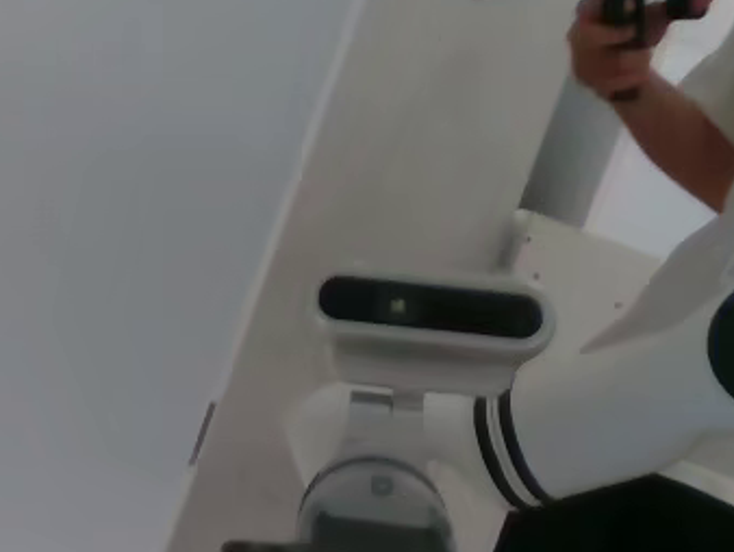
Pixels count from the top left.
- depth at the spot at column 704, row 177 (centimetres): 118.8
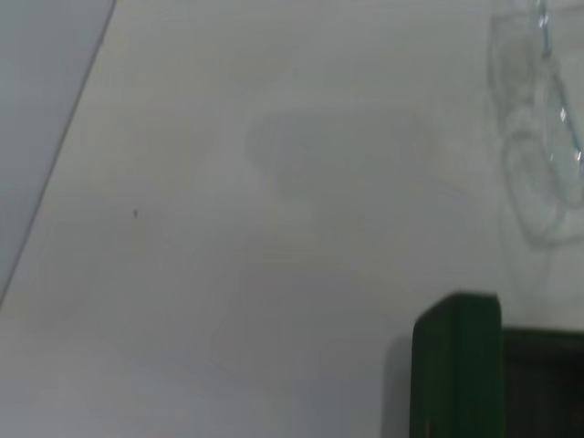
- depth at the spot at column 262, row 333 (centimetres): 28.8
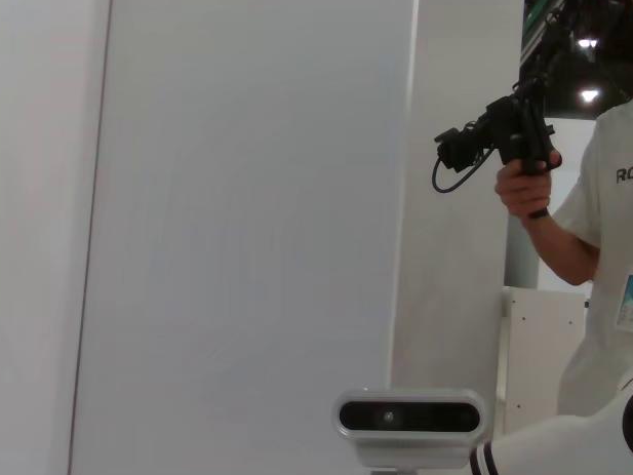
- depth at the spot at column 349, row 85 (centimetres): 76.8
